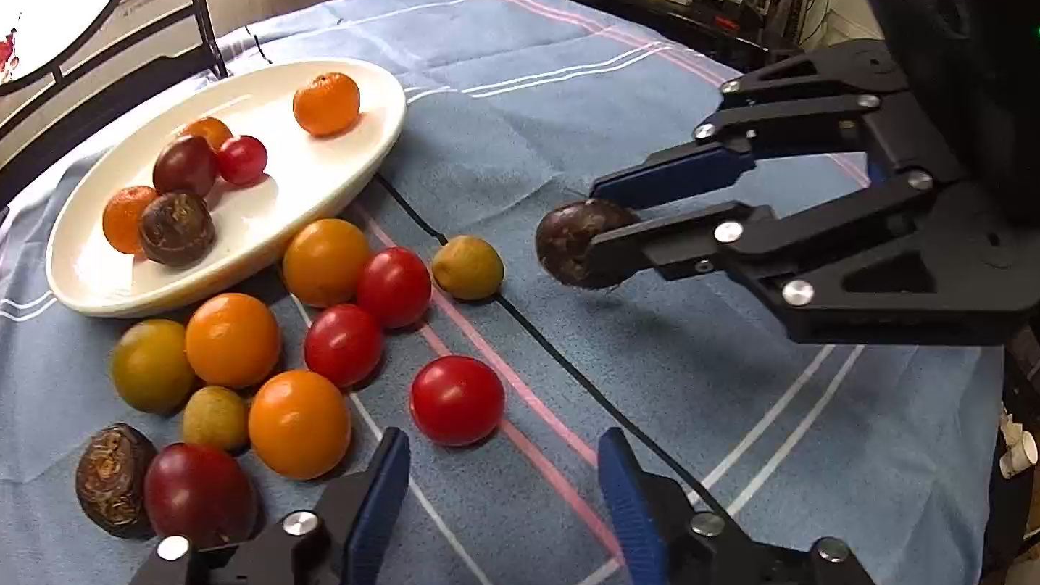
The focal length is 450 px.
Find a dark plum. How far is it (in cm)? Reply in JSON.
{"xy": [198, 492], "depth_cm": 10.4}
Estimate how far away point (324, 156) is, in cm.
24.3
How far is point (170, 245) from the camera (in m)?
0.172
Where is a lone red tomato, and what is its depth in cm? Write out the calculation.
Location: (456, 399)
Endpoints: (408, 401), (505, 401)
Apparent size = 505 - 408 = 97 px
Physical size ≈ 3.0 cm
Distance from the camera = focal length · physical size / apparent size = 450 · 3.0 / 97 = 13.9 cm
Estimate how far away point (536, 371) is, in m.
0.166
